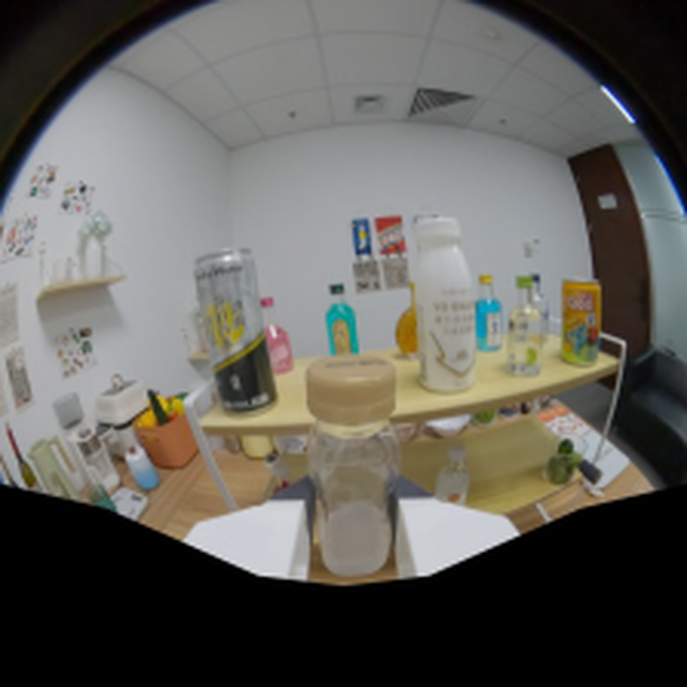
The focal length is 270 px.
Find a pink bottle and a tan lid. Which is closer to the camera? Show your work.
Pink bottle: at (277, 341), depth ≈ 32.5 cm
Tan lid: at (351, 387), depth ≈ 8.7 cm
Comparison: 8.7 < 32.5
Closer: tan lid
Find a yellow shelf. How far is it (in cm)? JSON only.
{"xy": [476, 394], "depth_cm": 20.5}
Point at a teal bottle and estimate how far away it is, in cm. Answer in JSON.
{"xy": [341, 326], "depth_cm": 31.3}
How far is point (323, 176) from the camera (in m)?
1.800
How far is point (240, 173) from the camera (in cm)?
180.1
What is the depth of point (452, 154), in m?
1.689
